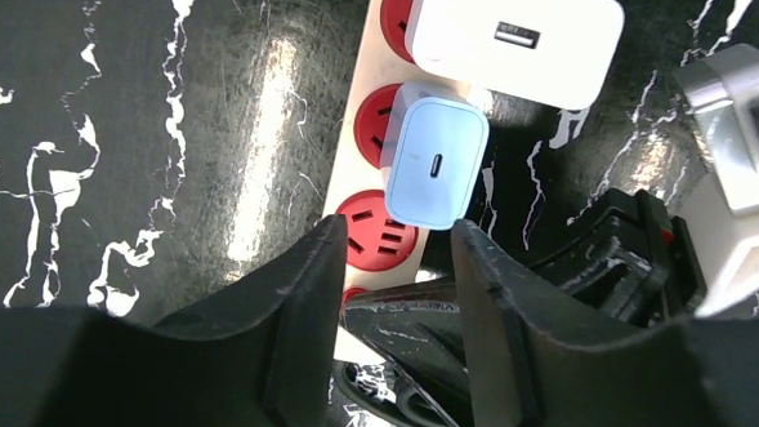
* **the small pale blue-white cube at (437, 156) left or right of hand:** right
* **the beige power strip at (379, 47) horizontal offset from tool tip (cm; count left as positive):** 0.9
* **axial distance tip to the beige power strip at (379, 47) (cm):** 7.8
